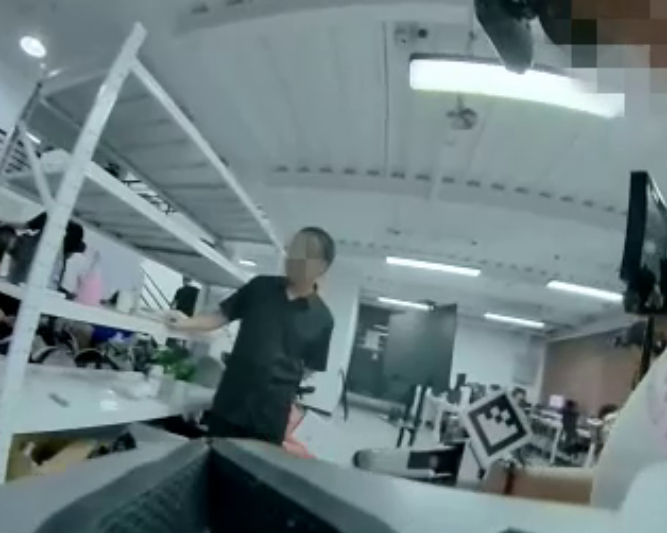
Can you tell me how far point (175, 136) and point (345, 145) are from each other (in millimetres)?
1904

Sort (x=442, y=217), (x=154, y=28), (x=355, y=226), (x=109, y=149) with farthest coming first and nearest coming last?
(x=355, y=226)
(x=442, y=217)
(x=154, y=28)
(x=109, y=149)

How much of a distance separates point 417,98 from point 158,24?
181.1 cm

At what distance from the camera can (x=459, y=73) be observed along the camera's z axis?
1565mm

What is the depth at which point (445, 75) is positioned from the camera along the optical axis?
159.4cm

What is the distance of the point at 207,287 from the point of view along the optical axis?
2529mm

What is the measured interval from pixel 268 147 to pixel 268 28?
151.5cm

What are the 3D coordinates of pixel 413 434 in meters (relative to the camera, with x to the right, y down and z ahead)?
(0.825, 1.527, 2.923)

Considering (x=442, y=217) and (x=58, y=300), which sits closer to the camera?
(x=58, y=300)

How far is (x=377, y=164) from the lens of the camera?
123.74 inches

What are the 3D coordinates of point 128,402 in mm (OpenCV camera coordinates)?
(-805, 578, 1048)

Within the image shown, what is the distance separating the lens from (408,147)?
9.224 feet

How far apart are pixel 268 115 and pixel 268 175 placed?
908 millimetres

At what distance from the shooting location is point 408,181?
3226mm

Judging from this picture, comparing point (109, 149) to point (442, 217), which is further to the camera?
point (442, 217)

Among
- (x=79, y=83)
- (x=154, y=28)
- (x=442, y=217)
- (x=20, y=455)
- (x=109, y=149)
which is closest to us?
(x=20, y=455)

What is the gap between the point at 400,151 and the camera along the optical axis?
2882 millimetres

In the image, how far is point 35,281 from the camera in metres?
0.55

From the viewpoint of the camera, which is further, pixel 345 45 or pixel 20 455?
pixel 345 45

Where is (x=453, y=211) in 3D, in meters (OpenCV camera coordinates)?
(1.340, -0.601, 3.711)

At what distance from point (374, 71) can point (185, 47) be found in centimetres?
121.9

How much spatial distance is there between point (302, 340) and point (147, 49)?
7.249 feet

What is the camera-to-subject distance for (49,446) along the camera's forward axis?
2.348 feet
